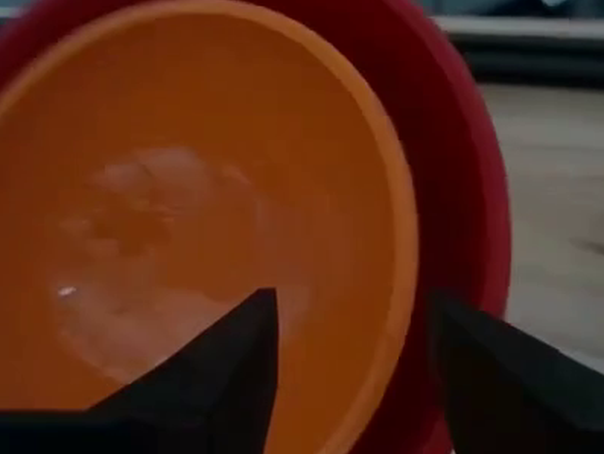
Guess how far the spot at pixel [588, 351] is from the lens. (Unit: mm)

It's about 229 mm away.

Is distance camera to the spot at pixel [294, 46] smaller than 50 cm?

Yep

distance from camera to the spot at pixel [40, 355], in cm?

23.1 cm.

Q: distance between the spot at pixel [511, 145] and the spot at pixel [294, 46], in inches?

Somewhere around 5.3 in.

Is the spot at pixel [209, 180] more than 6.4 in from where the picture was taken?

Yep

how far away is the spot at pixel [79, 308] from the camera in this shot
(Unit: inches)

9.5 in, roughly.

